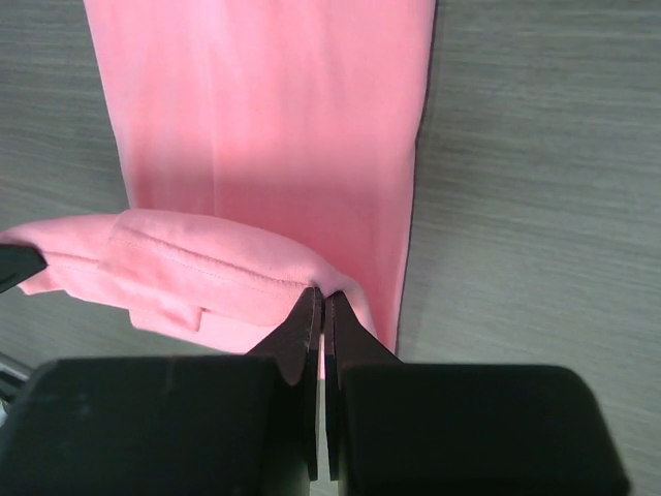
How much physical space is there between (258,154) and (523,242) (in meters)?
0.140

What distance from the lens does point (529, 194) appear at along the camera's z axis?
0.582ft

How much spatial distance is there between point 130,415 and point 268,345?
0.058 metres

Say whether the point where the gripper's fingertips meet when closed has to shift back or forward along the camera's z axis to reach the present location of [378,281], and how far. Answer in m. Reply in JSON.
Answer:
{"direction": "forward", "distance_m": 0.070}

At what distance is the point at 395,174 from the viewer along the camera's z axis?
0.193 metres

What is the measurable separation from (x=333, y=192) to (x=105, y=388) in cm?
18.1

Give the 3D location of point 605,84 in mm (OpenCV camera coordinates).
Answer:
(104, -62, 152)

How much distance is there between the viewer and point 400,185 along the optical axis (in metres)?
0.196

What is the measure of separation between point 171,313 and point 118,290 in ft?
0.100

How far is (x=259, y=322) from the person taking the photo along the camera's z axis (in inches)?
6.70

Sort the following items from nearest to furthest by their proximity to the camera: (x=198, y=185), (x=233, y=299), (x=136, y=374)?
(x=136, y=374) < (x=233, y=299) < (x=198, y=185)

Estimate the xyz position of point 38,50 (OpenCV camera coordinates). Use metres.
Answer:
(-0.193, -0.130, 0.263)

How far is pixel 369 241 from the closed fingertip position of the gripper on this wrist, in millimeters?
69

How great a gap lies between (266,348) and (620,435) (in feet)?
0.696

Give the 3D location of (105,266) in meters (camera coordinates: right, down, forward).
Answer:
(-0.109, 0.009, 0.193)

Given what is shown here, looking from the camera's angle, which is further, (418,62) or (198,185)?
(198,185)

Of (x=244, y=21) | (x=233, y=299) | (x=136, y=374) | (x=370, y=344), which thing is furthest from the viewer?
(x=244, y=21)

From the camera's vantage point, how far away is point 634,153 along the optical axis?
156mm

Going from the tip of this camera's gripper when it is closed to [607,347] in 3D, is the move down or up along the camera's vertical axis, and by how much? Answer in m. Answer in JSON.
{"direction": "down", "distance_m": 0.029}

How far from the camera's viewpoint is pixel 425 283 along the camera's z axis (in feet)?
0.707

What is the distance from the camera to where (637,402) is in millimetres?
193

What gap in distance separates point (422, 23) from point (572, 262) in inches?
4.86

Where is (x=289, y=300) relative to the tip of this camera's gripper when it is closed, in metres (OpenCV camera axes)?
(-0.014, 0.002, 0.008)

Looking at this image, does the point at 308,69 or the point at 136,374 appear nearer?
the point at 136,374

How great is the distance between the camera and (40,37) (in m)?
0.258

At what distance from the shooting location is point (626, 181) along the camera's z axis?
0.529 feet

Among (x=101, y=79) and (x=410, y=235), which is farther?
(x=101, y=79)
